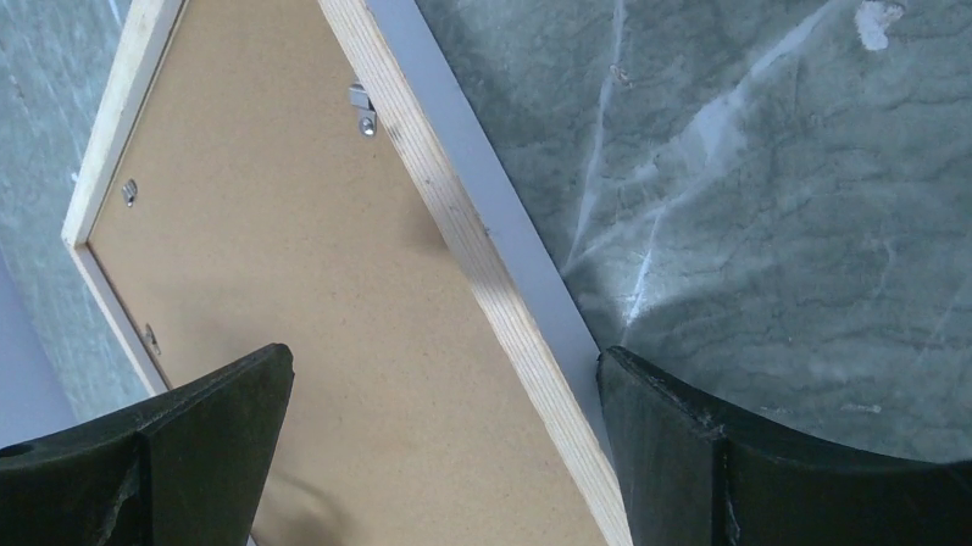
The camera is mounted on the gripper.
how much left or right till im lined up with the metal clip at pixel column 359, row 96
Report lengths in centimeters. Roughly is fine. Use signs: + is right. -3
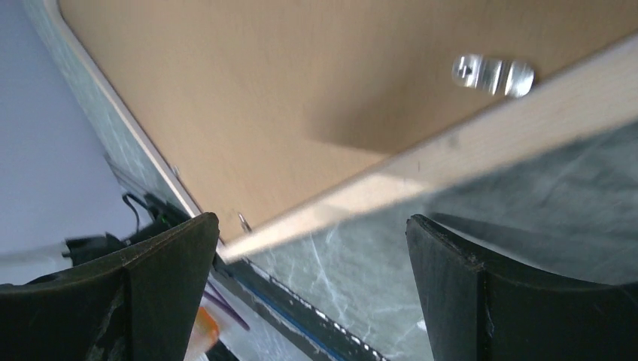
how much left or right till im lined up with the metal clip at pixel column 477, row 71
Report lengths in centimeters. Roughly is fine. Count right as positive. 6
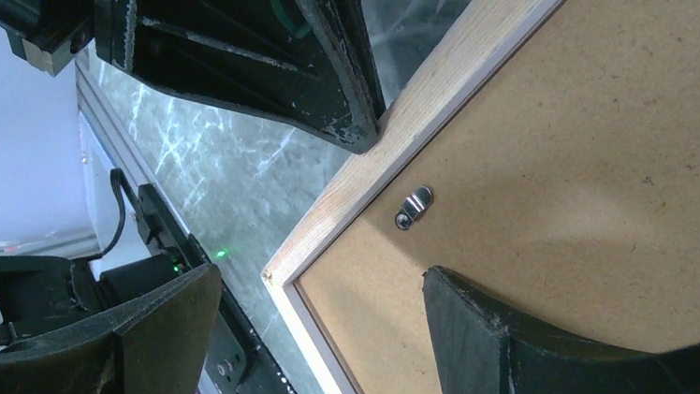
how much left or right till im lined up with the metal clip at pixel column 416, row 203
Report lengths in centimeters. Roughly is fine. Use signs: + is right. 3
